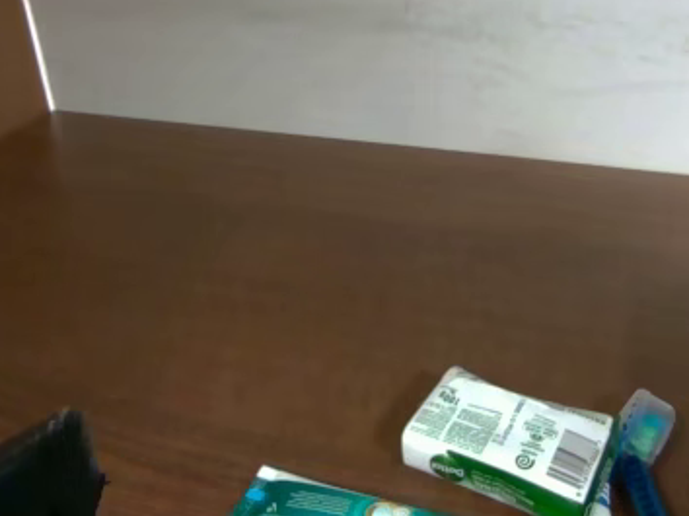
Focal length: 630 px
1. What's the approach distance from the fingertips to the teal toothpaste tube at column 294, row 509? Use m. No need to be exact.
Looks like 0.12 m.
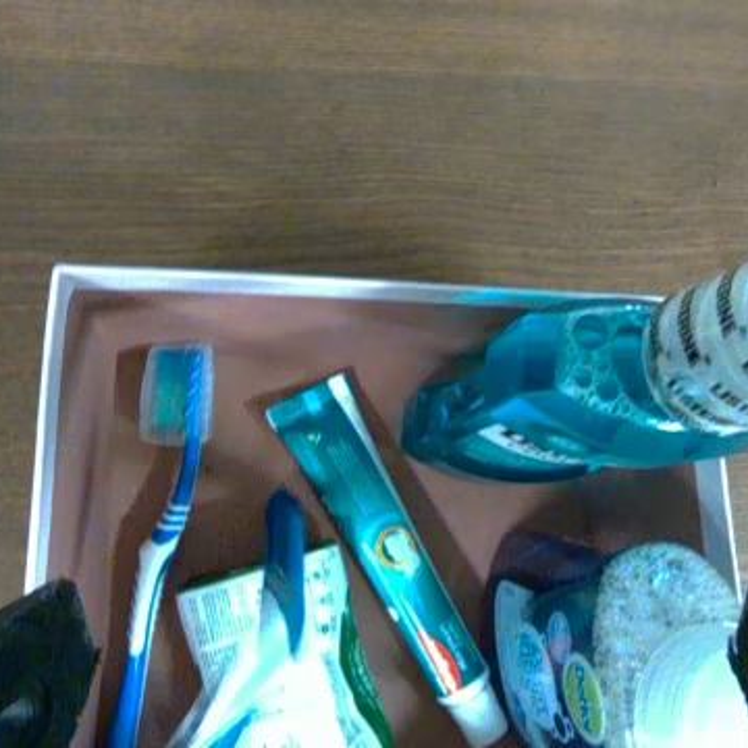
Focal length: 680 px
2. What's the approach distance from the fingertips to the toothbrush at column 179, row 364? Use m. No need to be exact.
Looks like 0.15 m.
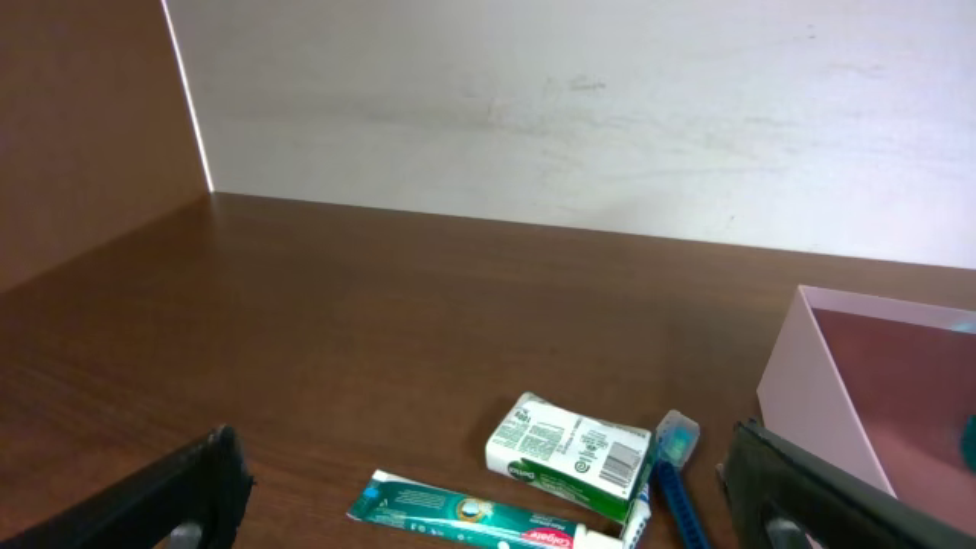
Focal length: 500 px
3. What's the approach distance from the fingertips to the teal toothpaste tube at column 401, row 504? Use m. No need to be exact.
Looks like 0.12 m.
